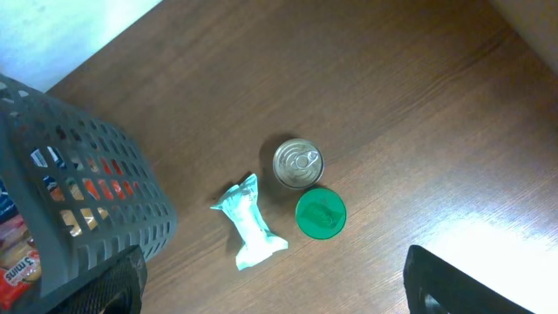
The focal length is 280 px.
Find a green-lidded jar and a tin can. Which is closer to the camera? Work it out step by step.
Green-lidded jar: at (320, 214), depth ≈ 36.2 cm
Tin can: at (297, 163), depth ≈ 42.4 cm
Compare the depths: 36.2 < 42.4
Answer: green-lidded jar
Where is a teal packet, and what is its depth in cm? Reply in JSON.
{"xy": [251, 224], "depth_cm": 41.5}
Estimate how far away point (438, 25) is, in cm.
44.4
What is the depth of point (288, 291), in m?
0.440
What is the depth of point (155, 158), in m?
0.487
